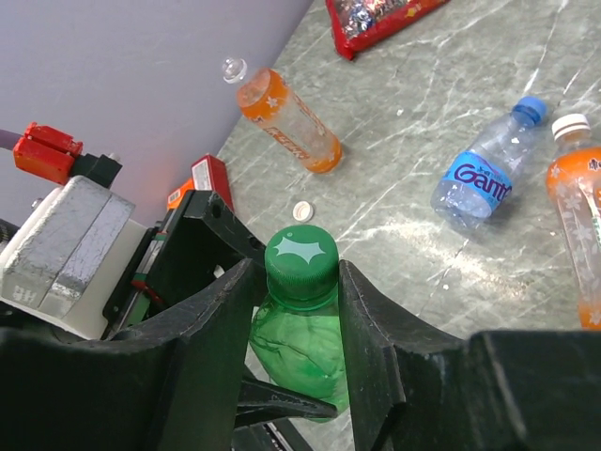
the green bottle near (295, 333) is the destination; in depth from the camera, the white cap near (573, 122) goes closer
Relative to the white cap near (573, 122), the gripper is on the left.
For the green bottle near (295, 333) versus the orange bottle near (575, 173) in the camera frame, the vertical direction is down.
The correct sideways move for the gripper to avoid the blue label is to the left.
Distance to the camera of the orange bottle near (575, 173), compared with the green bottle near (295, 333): farther.
